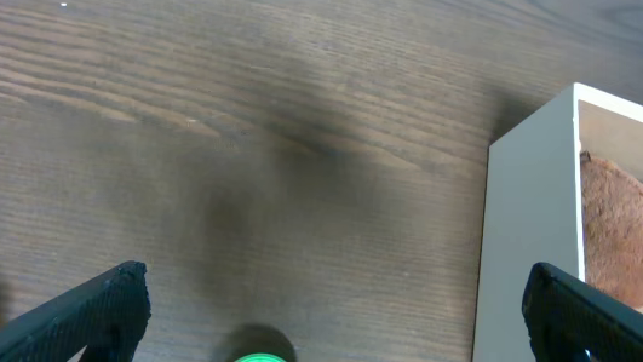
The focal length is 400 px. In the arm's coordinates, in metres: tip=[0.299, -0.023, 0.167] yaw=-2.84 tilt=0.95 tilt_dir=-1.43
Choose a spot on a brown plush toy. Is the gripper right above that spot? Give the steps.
Brown plush toy: pixel (631, 230)
Going straight down, the gripper lands at: (267, 323)
Gap right in the image ≈ 0.214 m
Gap up in the image ≈ 0.052 m
Image right, in the arm's axes = (cos(yaw), sin(yaw)) = (cos(-2.84), sin(-2.84)) = (-0.955, -0.297)
Image up, in the arm's axes = (-sin(yaw), cos(yaw)) = (0.297, -0.955)
Move = gap right × image right + gap up × image up = 0.214 × (-0.955, -0.297) + 0.052 × (0.297, -0.955) = (-0.189, -0.113) m
New position = tip + move = (0.299, -0.023) + (-0.189, -0.113) = (0.110, -0.136) m
Length of the move = √((-0.189)² + (-0.113)²) = 0.220 m
Lined up (within 0.02 m)? 0.220 ≥ 0.02, so no
